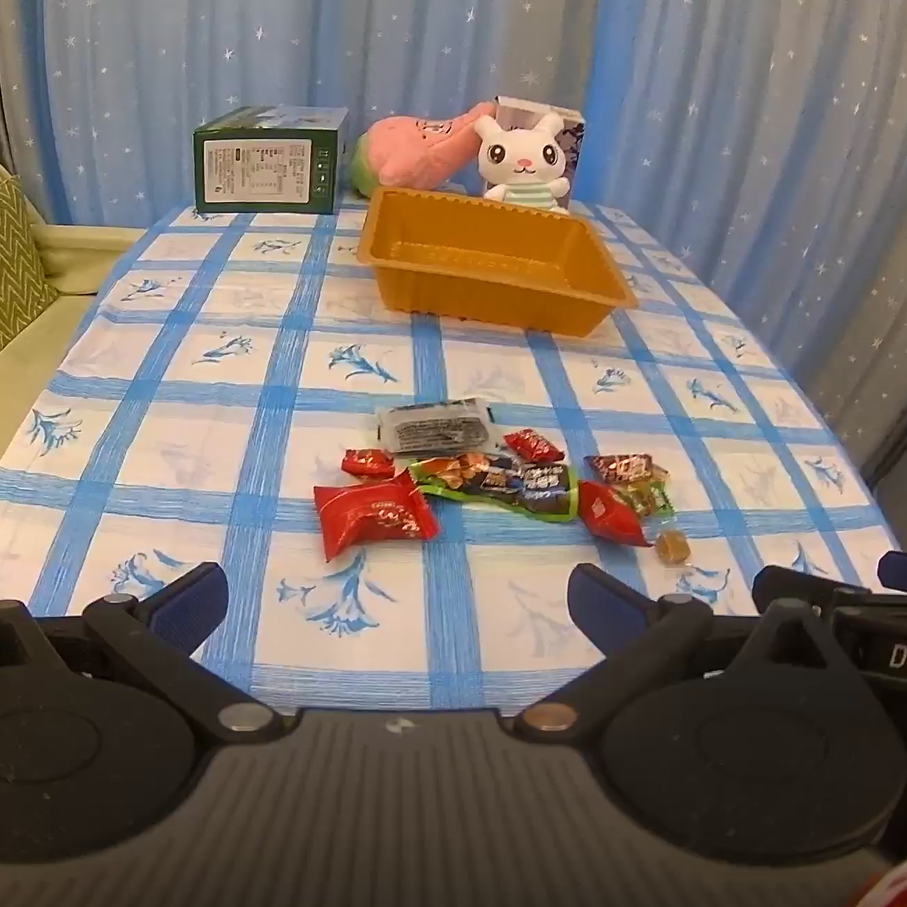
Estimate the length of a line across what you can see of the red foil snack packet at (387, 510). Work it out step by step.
Physical span ~ 6.6 cm
Endpoints: (320, 524), (427, 503)
Span in pixels = sqrt((427 - 320)**2 + (524 - 503)**2) = 109 px
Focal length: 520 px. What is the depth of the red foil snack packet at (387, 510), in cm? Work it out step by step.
Distance from the camera = focal length * physical span / span in pixels = 520 * 6.6 / 109 = 31.5 cm
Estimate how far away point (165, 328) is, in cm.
45.3
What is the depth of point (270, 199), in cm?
66.2
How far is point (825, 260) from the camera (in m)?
0.820
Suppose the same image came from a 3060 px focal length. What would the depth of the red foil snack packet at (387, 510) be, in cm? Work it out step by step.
Distance from the camera = focal length * physical span / span in pixels = 3060 * 6.6 / 109 = 185.3 cm
